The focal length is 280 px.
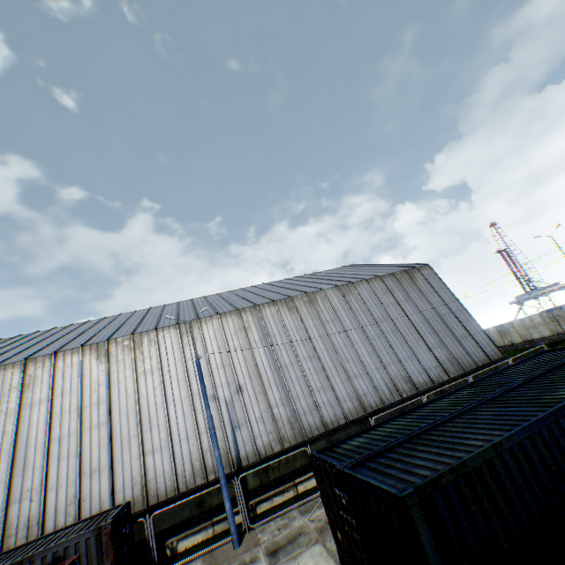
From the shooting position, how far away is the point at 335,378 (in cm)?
1912

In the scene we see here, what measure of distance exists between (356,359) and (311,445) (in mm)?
6490

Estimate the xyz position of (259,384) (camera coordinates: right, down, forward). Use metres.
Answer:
(-1.45, 6.55, 18.14)

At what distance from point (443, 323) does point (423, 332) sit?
91.2 inches

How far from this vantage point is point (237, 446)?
1593 centimetres

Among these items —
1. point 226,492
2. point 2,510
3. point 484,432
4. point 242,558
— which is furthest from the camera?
point 2,510

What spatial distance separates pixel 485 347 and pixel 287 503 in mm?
18964

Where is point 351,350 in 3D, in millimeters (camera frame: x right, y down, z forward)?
(5048, 4919, 20578)

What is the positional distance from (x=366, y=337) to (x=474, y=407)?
13.0 metres

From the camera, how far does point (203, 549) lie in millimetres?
11781

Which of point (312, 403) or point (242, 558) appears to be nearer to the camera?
point (242, 558)

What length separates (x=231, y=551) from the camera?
37.0ft

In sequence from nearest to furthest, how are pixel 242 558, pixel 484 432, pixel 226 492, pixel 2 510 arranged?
pixel 484 432 → pixel 242 558 → pixel 226 492 → pixel 2 510

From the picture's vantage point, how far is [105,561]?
906cm

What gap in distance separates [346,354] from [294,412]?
5.61 metres

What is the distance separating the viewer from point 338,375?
19281 millimetres

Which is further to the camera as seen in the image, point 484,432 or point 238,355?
point 238,355

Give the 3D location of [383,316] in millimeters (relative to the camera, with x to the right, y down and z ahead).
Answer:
(8151, 2741, 22781)

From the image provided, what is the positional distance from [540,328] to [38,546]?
47.2 m

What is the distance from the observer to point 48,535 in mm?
10734

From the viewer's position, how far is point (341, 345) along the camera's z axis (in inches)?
813

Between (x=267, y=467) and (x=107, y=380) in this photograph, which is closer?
(x=267, y=467)

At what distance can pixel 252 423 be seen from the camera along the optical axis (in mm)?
16734
